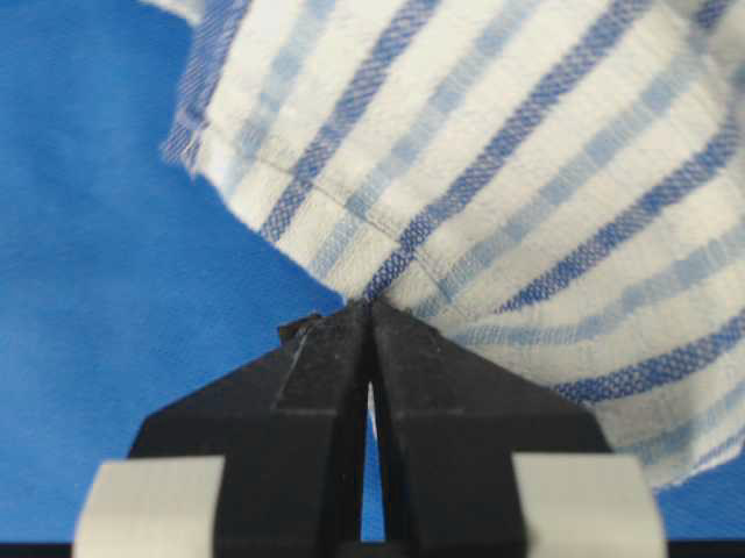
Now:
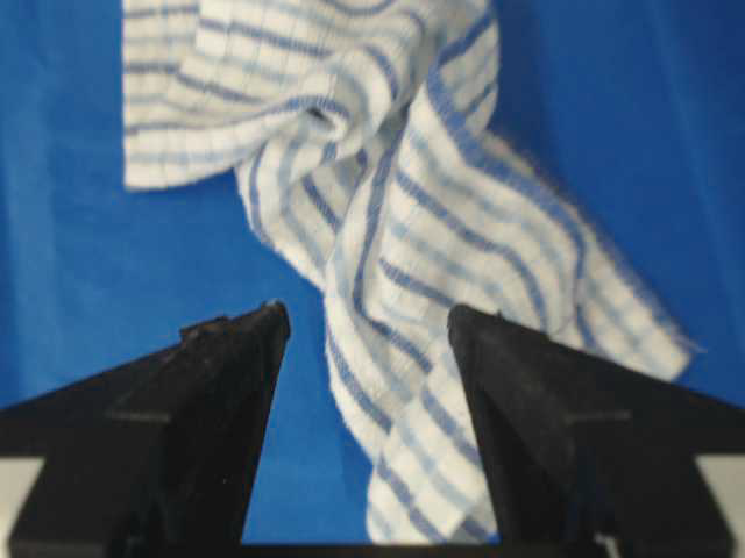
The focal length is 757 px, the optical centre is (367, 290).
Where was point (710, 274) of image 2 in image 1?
out of view
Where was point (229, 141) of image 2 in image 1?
out of view
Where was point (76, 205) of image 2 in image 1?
out of view
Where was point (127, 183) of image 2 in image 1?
out of view
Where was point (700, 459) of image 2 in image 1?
on the gripper
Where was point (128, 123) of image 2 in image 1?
out of view
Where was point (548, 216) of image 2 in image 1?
out of view
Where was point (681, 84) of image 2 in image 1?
out of view
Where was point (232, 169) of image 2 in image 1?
out of view
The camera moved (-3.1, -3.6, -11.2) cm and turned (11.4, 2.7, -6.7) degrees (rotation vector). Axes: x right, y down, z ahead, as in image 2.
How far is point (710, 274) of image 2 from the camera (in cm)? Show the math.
Match in image 1: out of view, so can't triangulate
Depth by eye ~ 29.6 cm
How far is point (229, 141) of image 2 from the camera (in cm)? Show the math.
Match in image 1: out of view, so can't triangulate
Depth by eye ~ 28.6 cm
